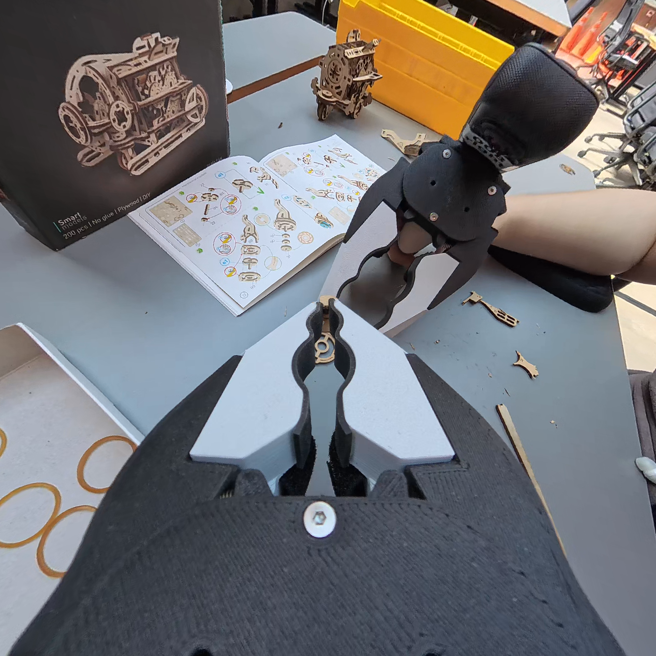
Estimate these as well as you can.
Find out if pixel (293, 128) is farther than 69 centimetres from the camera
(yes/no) no
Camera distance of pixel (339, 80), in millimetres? 377 millimetres
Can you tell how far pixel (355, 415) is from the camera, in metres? 0.074 metres
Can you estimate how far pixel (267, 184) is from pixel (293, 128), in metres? 0.162 metres
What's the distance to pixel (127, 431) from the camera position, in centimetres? 13.8 centimetres
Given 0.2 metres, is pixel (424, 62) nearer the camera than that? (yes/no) no
